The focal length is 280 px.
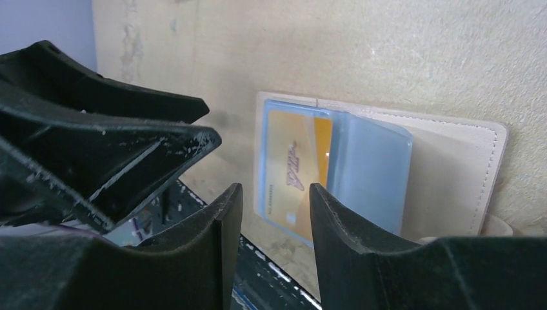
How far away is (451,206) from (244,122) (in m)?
0.165

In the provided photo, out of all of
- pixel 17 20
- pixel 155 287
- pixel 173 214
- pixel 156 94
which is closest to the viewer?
pixel 155 287

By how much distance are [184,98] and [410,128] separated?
0.549 ft

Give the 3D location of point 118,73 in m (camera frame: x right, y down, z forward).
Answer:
(-0.267, -0.143, 0.461)

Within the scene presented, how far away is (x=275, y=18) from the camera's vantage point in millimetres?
199

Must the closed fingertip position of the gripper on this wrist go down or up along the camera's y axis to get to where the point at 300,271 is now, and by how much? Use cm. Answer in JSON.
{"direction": "down", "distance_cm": 7.4}

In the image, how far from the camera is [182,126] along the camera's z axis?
0.538ft

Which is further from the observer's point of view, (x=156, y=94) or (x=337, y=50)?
(x=156, y=94)

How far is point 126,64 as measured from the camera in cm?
42.8

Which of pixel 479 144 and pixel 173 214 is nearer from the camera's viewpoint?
pixel 479 144

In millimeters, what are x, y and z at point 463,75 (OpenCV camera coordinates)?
(83, -38, 125)

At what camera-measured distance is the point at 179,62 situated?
1.013 ft

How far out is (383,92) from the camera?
0.152m

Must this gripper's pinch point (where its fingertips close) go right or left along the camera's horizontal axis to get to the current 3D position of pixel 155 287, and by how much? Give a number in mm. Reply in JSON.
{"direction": "left", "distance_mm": 21}

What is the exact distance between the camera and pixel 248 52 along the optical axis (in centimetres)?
22.5

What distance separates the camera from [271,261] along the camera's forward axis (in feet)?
0.808

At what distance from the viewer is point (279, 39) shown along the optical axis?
20.0 centimetres

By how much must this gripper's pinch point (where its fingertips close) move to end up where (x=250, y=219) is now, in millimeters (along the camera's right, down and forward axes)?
(-25, 40, 111)

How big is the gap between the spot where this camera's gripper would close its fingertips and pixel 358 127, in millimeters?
61

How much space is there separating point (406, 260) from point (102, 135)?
0.155 metres

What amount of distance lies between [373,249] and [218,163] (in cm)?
23.5

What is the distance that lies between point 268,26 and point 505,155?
166 millimetres

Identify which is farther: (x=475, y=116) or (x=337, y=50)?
(x=337, y=50)

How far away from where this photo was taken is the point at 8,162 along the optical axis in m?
0.127

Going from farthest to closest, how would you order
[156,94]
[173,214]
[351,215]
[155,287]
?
[173,214] → [156,94] → [351,215] → [155,287]

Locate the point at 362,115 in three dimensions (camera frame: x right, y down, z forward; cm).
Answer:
(4.9, -2.5, 16.2)

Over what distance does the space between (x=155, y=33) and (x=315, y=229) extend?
33.2 centimetres
